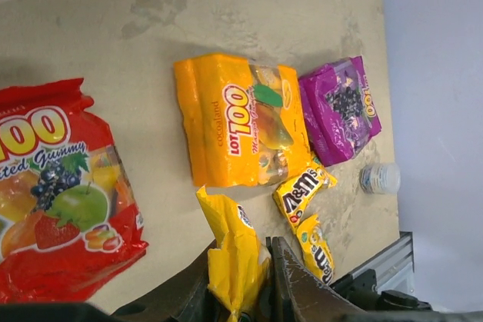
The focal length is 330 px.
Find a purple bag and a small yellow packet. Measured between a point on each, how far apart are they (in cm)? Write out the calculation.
Purple bag: at (341, 119), depth ≈ 50.1 cm
Small yellow packet: at (317, 255), depth ≈ 49.3 cm
Offset in the image plane ≈ 20.8 cm
Depth offset = 50.1 − 49.3 = 0.8 cm
Distance = √(offset in the image plane² + depth offset²) = √(20.8² + 0.8²) = 20.8 cm
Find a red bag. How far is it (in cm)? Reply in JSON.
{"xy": [40, 218], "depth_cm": 21.1}
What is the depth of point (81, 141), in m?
0.22
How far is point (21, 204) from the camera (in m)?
0.19
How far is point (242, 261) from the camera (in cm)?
10.2
